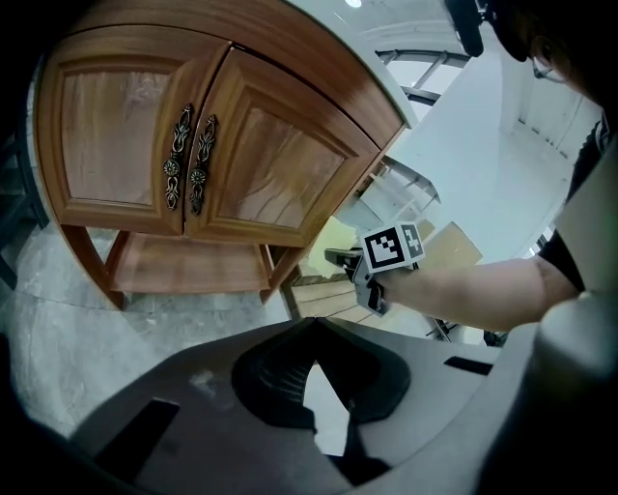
As far as I can tell, the point at (229, 174) is 7.1 inches from the camera.
Looking through the camera, the point at (251, 150) is about 6.7 inches away.
Looking at the wooden cabinet at (274, 156) and the point at (275, 241), what sits nearer the lens is the wooden cabinet at (274, 156).
Measured in 3D, the distance from the wooden cabinet at (274, 156) to the point at (219, 270) is 17.5 inches.
The distance between the lens and the point at (377, 144) is 8.7 inches.
Looking at the point at (187, 194) and the point at (219, 270), the camera sits closer to the point at (187, 194).
The Euclidean distance from the point at (203, 246) to the point at (377, 144) measures 24.0 inches.
